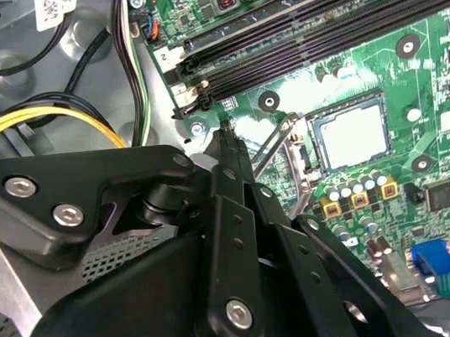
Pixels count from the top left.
1. Does the cpu measure less than 100 mm from side to side? (yes/no)
Yes
2. What depth does the camera see the cpu at? Report lengths in millimetres. Roughly is fine. Leave out the unit.
190
